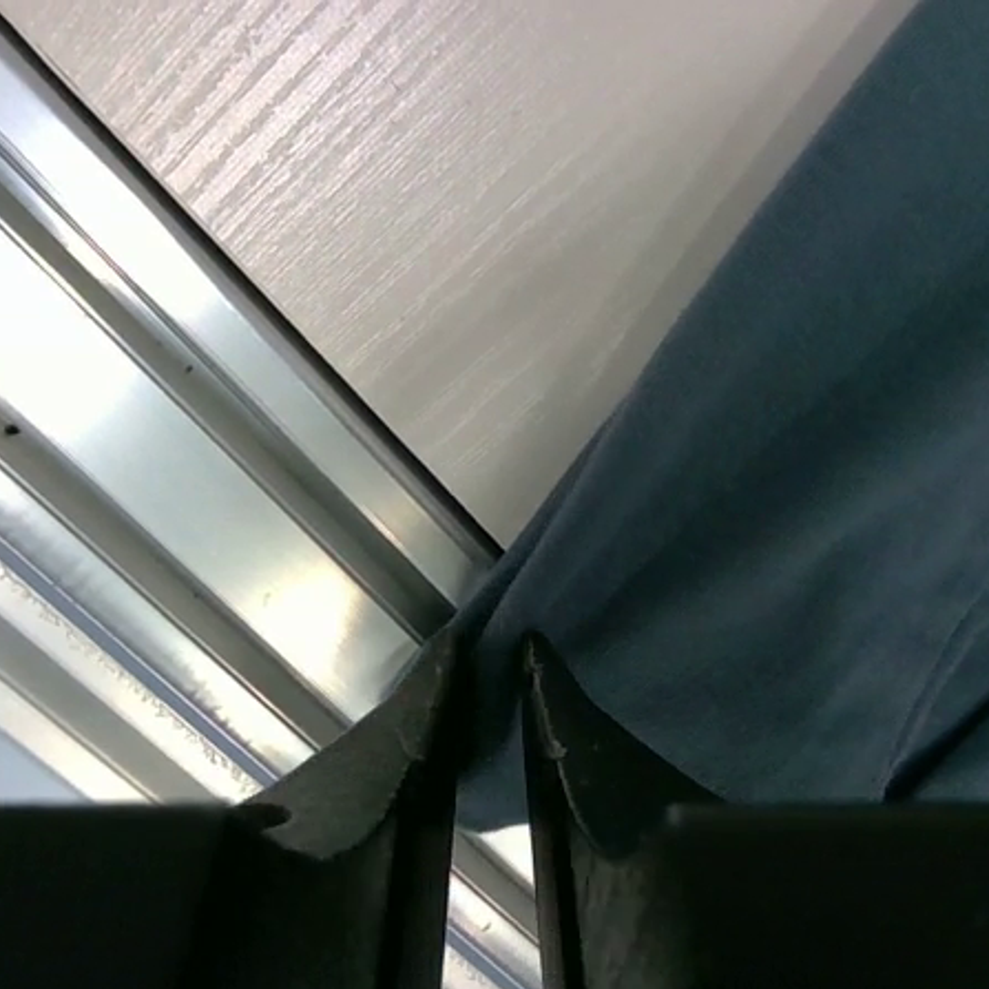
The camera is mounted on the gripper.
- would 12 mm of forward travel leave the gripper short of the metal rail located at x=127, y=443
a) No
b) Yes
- b
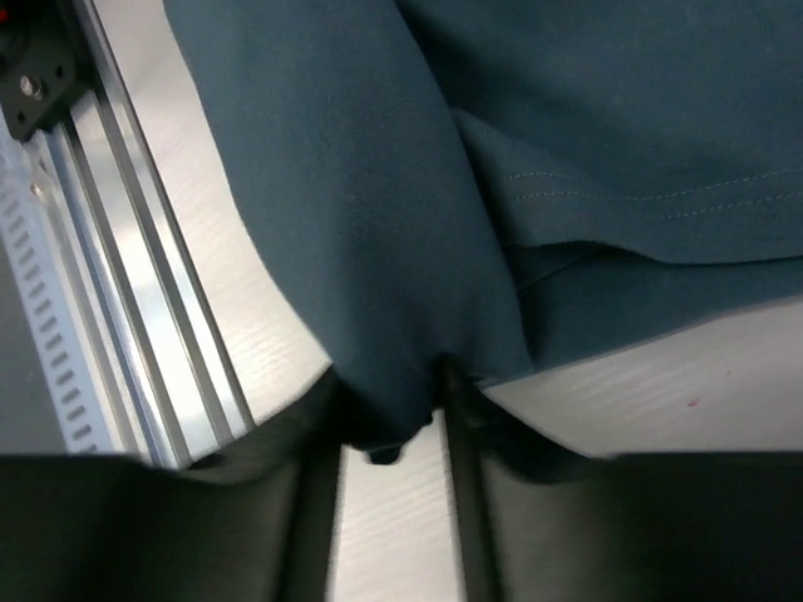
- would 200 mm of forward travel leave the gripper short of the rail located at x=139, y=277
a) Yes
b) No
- b
